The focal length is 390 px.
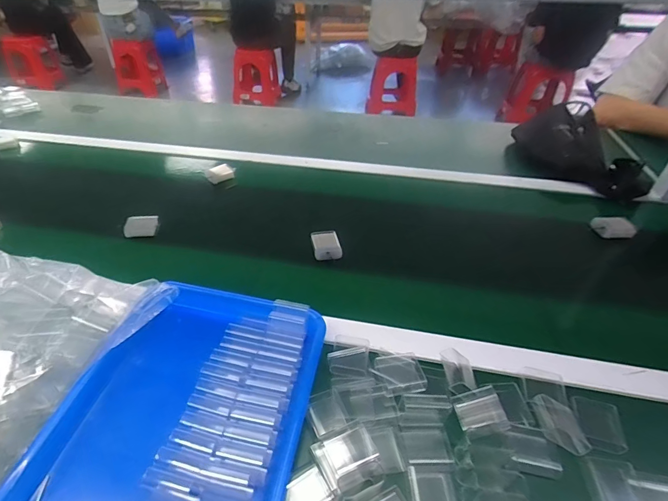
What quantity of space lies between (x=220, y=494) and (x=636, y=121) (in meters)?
1.321

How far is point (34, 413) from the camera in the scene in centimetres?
36.7

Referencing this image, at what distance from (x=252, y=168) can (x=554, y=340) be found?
89.2 centimetres

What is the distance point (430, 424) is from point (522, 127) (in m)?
0.798

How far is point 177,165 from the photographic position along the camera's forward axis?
2.738 feet

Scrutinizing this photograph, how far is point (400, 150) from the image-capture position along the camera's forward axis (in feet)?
3.647

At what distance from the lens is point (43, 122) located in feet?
3.276

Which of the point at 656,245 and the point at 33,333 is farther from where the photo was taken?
the point at 656,245

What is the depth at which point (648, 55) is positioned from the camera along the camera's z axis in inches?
44.37

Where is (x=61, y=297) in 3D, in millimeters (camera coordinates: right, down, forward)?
(-317, 54, 420)

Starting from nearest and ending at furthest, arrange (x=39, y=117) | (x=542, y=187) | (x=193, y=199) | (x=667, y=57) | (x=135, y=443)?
(x=135, y=443), (x=193, y=199), (x=542, y=187), (x=39, y=117), (x=667, y=57)

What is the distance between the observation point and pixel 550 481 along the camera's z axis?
0.392 metres

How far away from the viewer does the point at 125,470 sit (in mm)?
410

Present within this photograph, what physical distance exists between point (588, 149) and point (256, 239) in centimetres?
71.0

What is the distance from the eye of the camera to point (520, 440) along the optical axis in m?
0.407

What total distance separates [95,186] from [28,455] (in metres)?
0.670

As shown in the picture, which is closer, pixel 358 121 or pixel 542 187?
pixel 542 187

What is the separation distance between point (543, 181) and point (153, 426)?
83.8cm

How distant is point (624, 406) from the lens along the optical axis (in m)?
0.468

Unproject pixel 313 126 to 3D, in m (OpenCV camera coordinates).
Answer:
(-0.059, -0.328, 1.029)

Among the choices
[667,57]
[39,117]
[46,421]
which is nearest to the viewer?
[46,421]

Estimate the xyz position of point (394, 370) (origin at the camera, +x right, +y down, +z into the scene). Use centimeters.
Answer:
(6.8, 14.1, 46.6)

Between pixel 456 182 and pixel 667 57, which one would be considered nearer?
pixel 456 182
